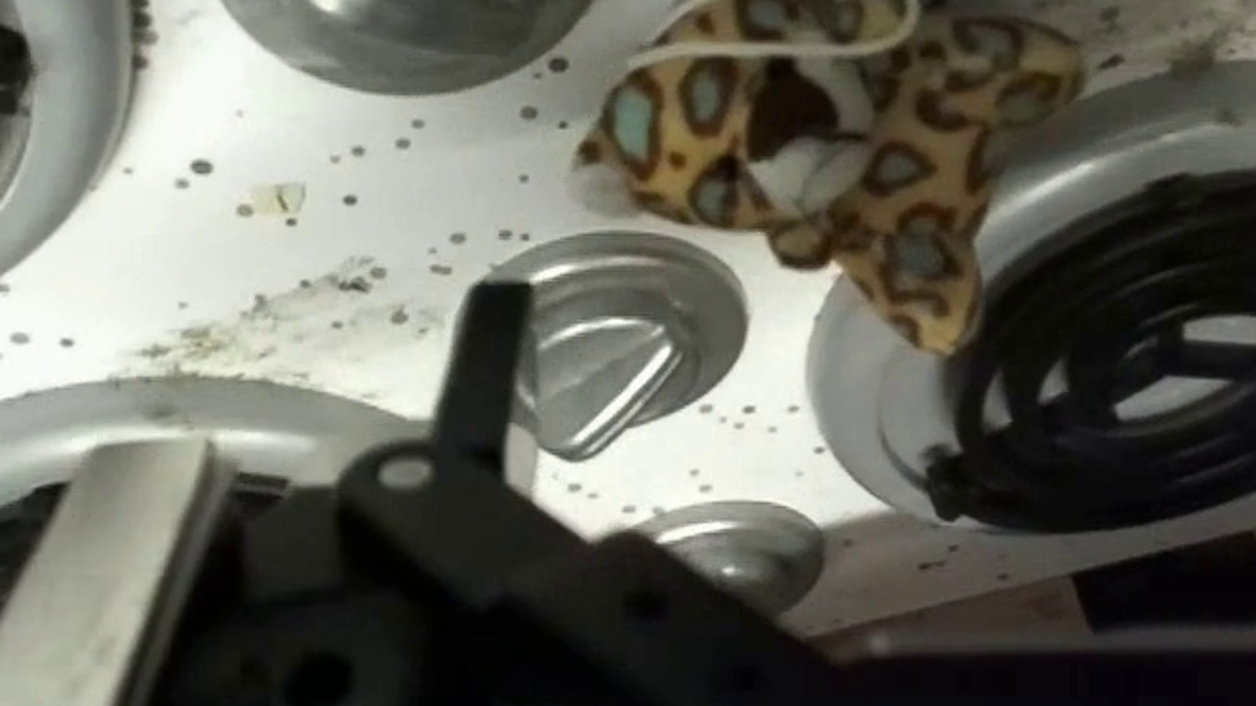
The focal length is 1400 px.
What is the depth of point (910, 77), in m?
0.196
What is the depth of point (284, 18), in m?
0.194
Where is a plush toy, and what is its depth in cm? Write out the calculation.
Position in the image: (811, 103)
Edge pixels: (650, 45), (991, 191)
Apparent size = √((991 - 650)² + (191 - 45)²) = 371 px
Actual size ≈ 5.3 cm
Depth = focal length · actual size / apparent size = 1400 · 5.3 / 371 = 20.0 cm
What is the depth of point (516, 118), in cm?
22.4
